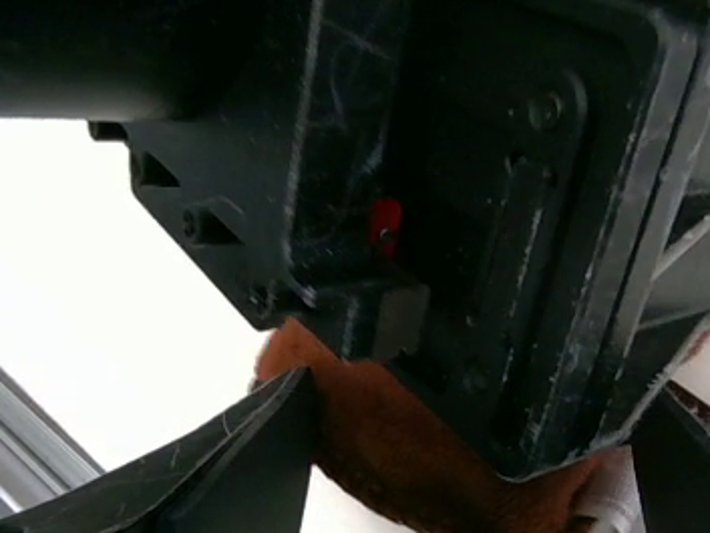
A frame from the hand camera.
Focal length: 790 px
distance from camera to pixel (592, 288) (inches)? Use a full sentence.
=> Pixel (592, 288) appears at a camera distance of 2.9 inches.
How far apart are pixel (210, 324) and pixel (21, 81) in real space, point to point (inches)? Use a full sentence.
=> A string stretched from pixel (210, 324) to pixel (21, 81) would measure 6.3 inches.
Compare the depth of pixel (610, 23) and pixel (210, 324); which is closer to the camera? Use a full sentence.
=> Of pixel (610, 23) and pixel (210, 324), the one in front from the camera's view is pixel (610, 23).
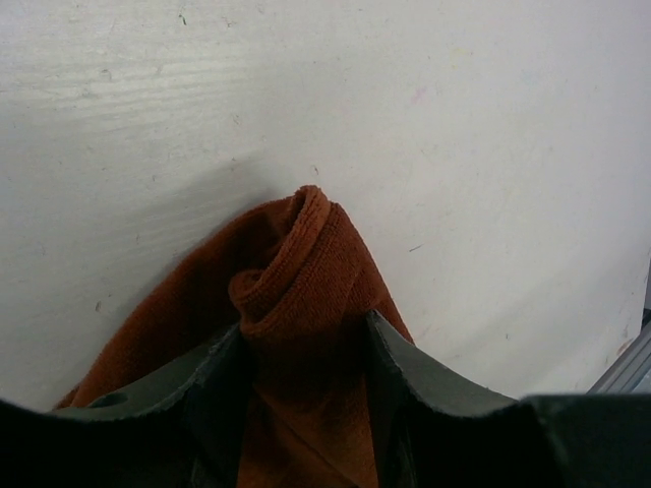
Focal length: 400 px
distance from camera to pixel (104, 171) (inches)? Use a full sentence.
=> Pixel (104, 171) appears at a camera distance of 5.2 inches.
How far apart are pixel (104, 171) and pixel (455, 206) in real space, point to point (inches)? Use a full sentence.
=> A string stretched from pixel (104, 171) to pixel (455, 206) would measure 7.4 inches.
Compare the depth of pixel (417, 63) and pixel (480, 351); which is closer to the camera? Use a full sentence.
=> Of pixel (417, 63) and pixel (480, 351), the one in front from the camera's view is pixel (417, 63).
